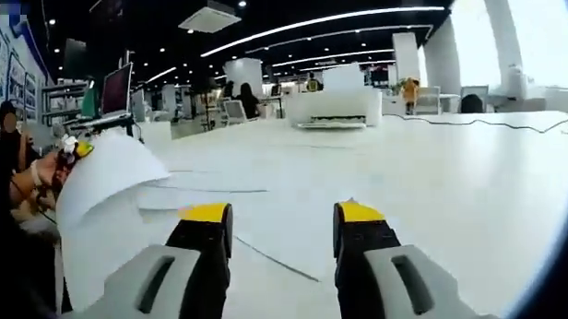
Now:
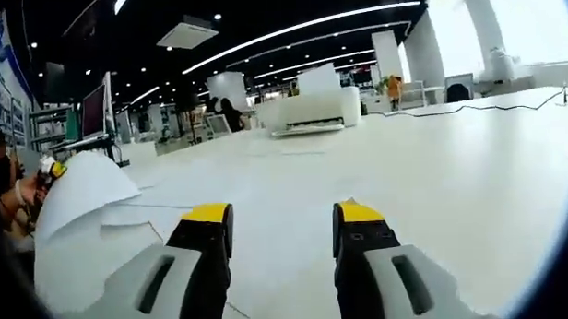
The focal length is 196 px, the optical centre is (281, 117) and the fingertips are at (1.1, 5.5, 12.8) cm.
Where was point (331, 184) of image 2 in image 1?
[348, 182]
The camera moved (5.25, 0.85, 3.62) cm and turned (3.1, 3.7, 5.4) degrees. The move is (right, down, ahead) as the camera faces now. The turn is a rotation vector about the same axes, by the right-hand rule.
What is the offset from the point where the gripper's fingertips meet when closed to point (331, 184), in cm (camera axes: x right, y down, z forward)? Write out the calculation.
Same point in image 1: (348, 182)
Lens distortion: too large to triangulate
Estimated depth ≈ 25.6 cm
Right of the camera ≈ 7.0 cm
Down from the camera ≈ 9.4 cm
Offset = (right, down, depth) - fingertips = (7.0, 9.4, 25.6) - (1.1, 5.5, 12.8) = (5.9, 3.9, 12.8) cm
Between the fingers? no
